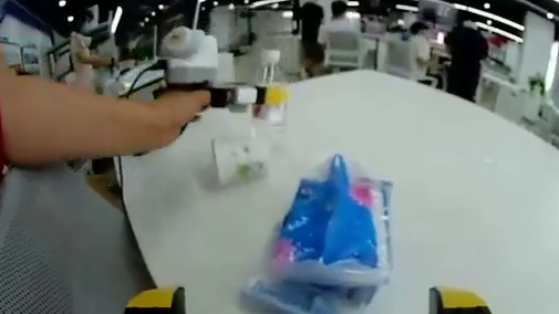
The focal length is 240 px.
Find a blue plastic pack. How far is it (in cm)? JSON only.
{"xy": [333, 242], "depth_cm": 19.1}
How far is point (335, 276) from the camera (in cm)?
17.2
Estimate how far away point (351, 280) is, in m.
0.173
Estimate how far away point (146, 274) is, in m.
0.227
